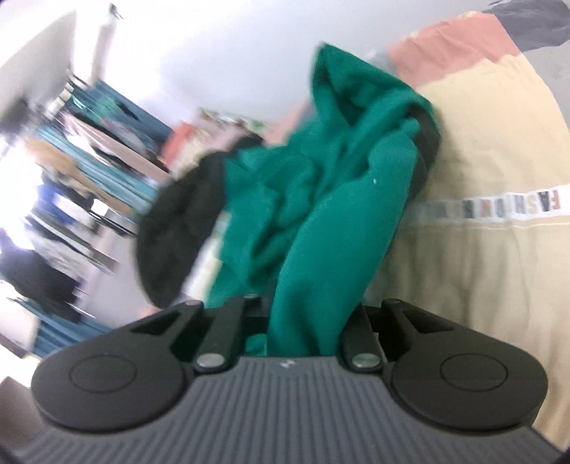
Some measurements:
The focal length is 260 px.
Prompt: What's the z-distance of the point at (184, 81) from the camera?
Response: The camera is 1.66 m from the point at (184, 81).

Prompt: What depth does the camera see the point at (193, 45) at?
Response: Around 1.36 m.

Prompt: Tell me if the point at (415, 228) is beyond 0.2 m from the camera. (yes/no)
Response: yes

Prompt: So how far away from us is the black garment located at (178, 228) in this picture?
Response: 0.76 m.

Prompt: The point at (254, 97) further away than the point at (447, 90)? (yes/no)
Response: yes

